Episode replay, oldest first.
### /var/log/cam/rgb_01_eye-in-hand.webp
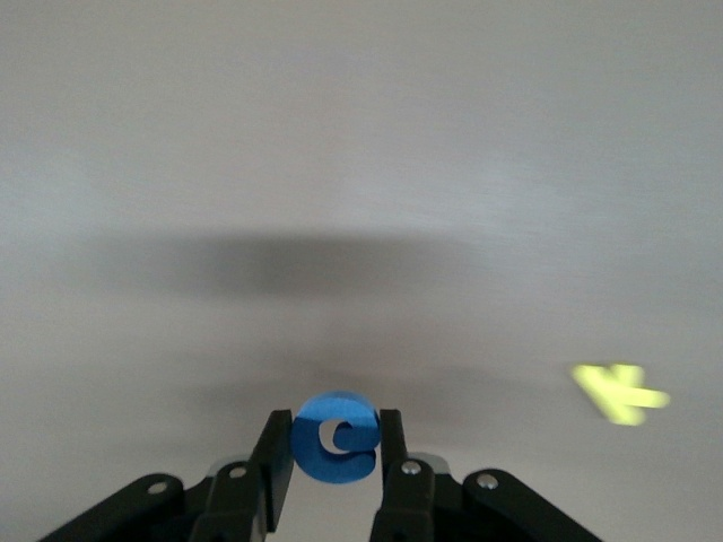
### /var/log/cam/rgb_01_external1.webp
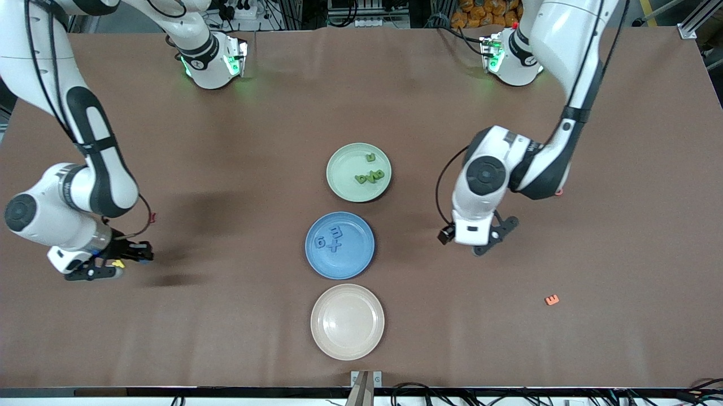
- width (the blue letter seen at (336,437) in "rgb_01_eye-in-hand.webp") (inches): 1
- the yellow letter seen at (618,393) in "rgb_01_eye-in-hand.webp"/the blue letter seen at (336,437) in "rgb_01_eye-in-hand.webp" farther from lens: yellow letter
